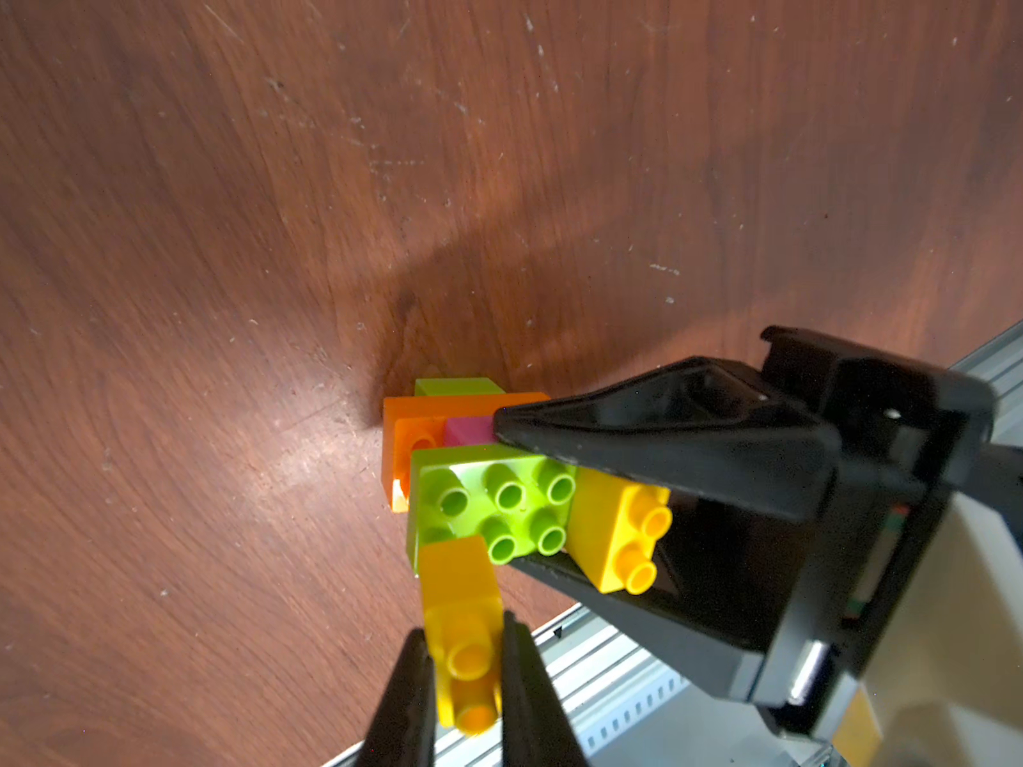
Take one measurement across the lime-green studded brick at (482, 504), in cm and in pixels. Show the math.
Physical size ≈ 5.1 cm
Edge pixels: (409, 511), (572, 497)
Size in pixels = √((572 − 409)² + (511 − 497)²) = 164 px
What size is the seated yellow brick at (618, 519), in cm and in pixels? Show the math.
Physical size ≈ 3.5 cm
Edge pixels: (600, 592), (628, 480)
Size in pixels = √((628 − 600)² + (592 − 480)²) = 115 px
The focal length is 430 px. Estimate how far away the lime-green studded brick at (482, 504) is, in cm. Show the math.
Depth = focal length × physical size / size in pixels = 430 × 5.1 / 164 = 13.4 cm
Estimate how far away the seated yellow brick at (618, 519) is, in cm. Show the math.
Depth = focal length × physical size / size in pixels = 430 × 3.5 / 115 = 13.1 cm
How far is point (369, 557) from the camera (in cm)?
20.1
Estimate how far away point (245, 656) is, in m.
0.200
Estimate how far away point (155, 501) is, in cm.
15.8
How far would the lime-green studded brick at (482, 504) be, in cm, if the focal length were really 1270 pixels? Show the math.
Depth = focal length × physical size / size in pixels = 1270 × 5.1 / 164 = 39.5 cm
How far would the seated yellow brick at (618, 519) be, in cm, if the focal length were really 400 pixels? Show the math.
Depth = focal length × physical size / size in pixels = 400 × 3.5 / 115 = 12.2 cm
